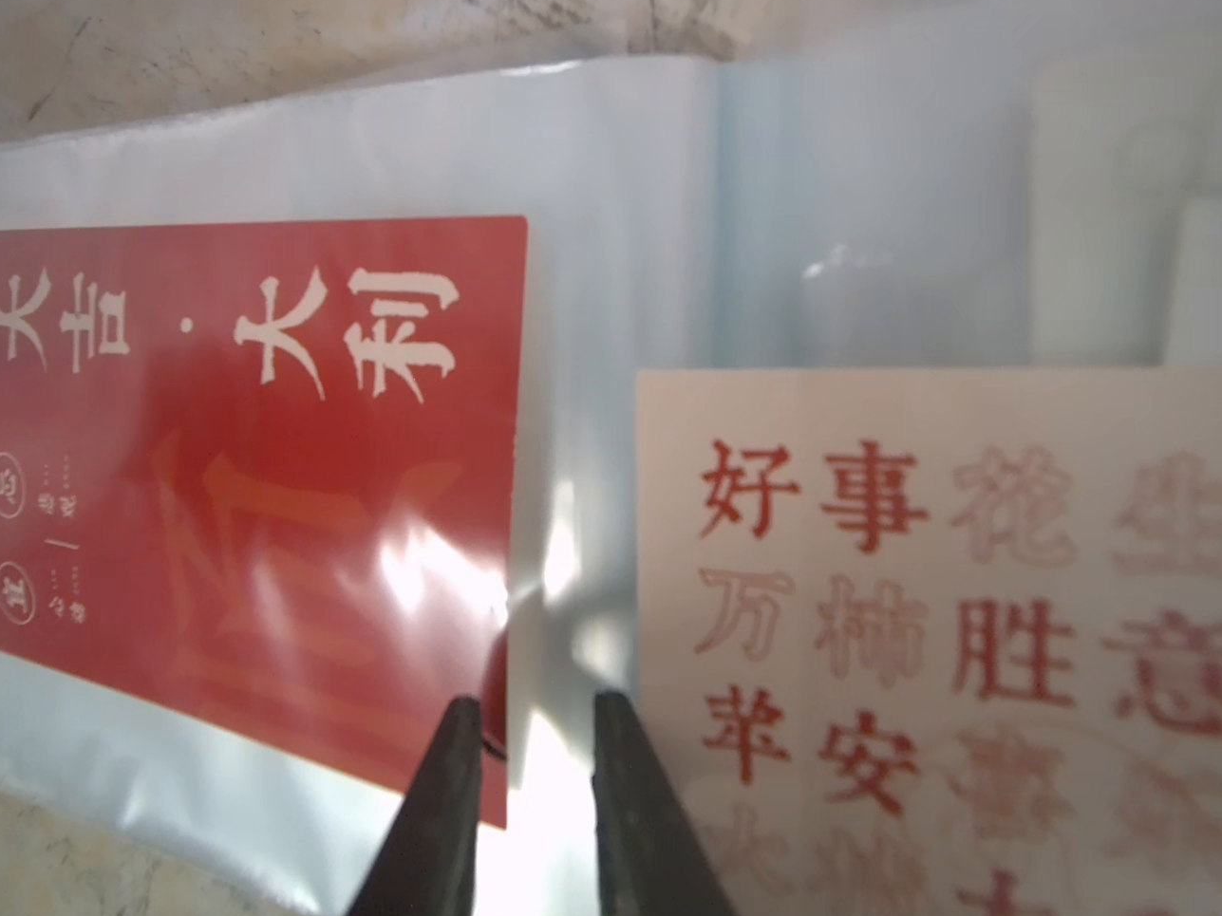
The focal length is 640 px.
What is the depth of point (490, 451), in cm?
10.7
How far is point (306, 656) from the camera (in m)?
0.121
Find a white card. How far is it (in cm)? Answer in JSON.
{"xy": [1053, 674], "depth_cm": 7.2}
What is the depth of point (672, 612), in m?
0.089
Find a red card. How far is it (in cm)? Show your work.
Location: (236, 429)
Edges: (221, 725), (247, 224)
Apparent size = sqrt((247 - 221)^2 + (725 - 224)^2) = 502 px
Actual size: about 9.4 cm
Distance from the camera = focal length * actual size / apparent size = 640 * 9.4 / 502 = 12.0 cm
